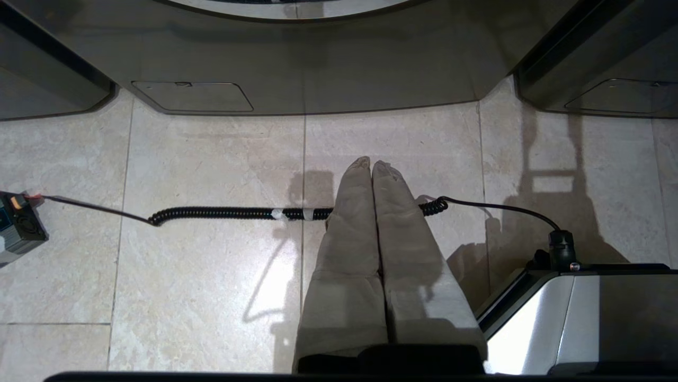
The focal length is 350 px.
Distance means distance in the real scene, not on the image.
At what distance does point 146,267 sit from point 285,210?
273mm

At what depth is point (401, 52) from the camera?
45.8 cm

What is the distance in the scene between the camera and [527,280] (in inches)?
15.31

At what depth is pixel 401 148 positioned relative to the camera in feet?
2.147

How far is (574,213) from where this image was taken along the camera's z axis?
2.087ft

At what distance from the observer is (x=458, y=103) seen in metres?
0.653

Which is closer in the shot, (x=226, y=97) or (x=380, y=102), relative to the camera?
(x=226, y=97)

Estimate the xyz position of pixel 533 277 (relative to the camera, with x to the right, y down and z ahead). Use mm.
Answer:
(217, 93, 386)

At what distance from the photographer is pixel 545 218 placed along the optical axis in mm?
627

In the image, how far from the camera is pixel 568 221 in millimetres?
635

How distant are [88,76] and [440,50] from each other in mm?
573

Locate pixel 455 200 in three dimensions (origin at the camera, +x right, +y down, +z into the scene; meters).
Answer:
(0.214, 0.011, 0.639)

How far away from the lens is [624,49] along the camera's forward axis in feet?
1.491

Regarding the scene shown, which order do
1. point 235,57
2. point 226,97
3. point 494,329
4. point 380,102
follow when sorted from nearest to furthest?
point 494,329, point 235,57, point 226,97, point 380,102

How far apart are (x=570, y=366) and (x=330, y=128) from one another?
0.500m

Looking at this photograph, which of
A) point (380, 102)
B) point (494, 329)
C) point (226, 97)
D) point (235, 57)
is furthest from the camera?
point (380, 102)

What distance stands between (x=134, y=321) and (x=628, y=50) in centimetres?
86.8

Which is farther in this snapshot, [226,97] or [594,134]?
[594,134]

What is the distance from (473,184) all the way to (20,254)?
32.90 inches

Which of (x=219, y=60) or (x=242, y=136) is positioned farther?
(x=242, y=136)

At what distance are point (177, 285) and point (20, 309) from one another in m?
0.285

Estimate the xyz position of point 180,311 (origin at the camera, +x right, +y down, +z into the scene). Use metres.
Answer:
(-0.282, 0.208, 0.615)

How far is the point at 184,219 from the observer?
634 millimetres
